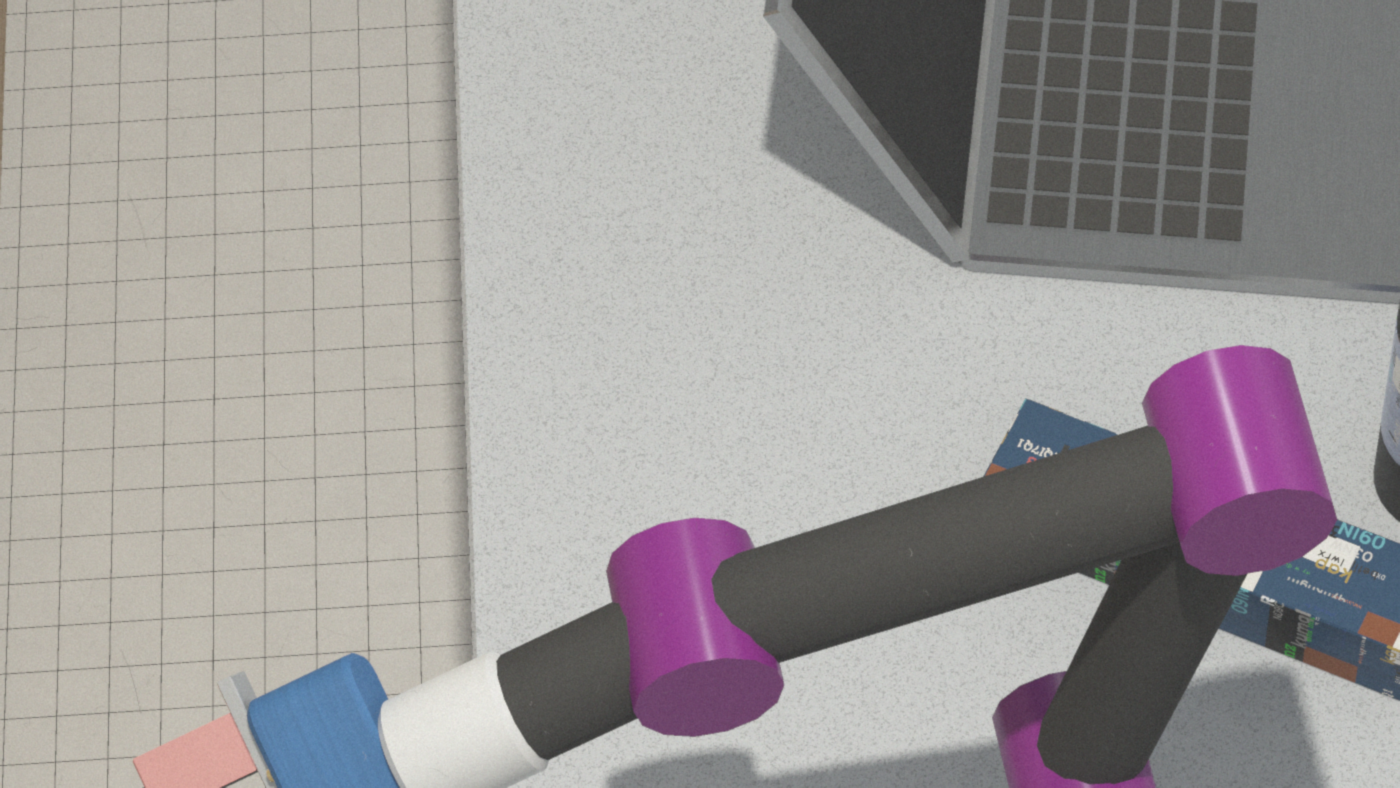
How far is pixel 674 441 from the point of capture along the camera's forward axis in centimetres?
204.3

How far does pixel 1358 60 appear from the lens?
2.124 metres

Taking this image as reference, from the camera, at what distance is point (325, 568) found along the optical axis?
2807 millimetres

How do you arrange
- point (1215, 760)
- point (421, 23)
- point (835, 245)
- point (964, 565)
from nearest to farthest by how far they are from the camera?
point (964, 565) < point (1215, 760) < point (835, 245) < point (421, 23)

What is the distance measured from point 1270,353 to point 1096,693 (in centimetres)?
16.7

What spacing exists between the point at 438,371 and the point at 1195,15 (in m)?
0.846

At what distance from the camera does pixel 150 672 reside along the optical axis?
9.098 ft

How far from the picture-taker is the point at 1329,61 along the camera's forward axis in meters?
2.124

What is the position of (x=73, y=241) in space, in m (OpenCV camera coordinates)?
(-0.387, -0.094, 2.941)

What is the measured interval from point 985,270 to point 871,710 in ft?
0.733

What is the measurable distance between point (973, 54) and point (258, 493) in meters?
0.844

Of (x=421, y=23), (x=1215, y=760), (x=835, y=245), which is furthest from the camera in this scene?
(x=421, y=23)

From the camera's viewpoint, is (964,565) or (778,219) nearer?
(964,565)

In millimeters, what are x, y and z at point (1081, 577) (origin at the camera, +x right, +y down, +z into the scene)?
(160, 77, 1999)

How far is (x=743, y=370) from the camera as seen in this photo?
206.1 cm

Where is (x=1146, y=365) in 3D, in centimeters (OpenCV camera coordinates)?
(19.3, -1.2, 205.5)

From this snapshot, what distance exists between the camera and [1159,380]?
5.382 feet

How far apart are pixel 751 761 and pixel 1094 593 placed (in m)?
0.163

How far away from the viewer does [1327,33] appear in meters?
2.133

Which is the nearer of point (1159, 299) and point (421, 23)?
point (1159, 299)

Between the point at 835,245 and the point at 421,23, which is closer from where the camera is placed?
the point at 835,245

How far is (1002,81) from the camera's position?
6.968ft

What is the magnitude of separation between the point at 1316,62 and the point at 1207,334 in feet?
0.484
